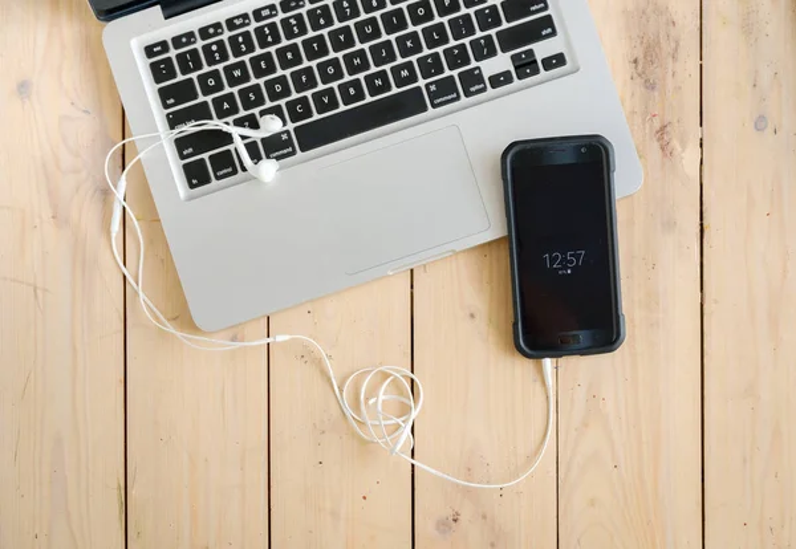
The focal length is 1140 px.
How do the keyboard key near x=361, y=118 and the smartphone compare in size? Which is bigger? Tell me briefly.
The smartphone, at its longest.
Width of the smartphone greater than 3.5 centimetres? Reply YES or NO.
YES
The black phone case width? Roughly is fine. Tell me briefly.
I'd say 7 centimetres.
Give an estimate of the overall length of the black phone case. Roughly is fine. Tell me briefly.
Estimated 15 centimetres.
